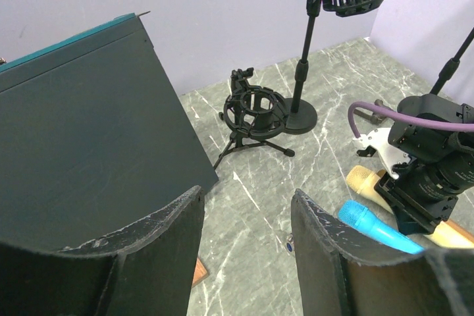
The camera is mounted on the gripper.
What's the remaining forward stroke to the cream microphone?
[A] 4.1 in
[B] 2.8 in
[A] 4.1 in
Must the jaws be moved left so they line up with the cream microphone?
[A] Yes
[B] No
[B] No
